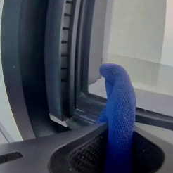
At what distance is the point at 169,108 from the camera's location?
102mm

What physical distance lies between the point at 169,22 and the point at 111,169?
0.188 meters

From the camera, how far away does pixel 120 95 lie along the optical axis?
85 millimetres

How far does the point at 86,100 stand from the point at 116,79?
0.060 metres

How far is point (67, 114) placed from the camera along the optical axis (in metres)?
0.146

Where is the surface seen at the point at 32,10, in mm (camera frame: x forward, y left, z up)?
(97, 63, 77)

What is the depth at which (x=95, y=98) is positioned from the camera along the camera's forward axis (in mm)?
141

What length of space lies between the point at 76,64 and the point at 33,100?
71 millimetres

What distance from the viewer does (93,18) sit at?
0.371ft

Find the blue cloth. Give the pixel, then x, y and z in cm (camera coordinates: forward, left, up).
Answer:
[118,99], at (8.4, -2.6, -1.1)

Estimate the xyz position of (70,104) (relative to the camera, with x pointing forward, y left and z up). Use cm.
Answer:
(14.5, 2.1, -2.3)

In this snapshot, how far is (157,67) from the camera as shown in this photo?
0.128 meters

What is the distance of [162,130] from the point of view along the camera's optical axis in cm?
7.5

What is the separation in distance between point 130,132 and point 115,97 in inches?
1.23

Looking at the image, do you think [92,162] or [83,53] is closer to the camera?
[92,162]

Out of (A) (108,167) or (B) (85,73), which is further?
(B) (85,73)

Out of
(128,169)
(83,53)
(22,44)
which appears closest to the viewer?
(128,169)

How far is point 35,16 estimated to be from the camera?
102 millimetres
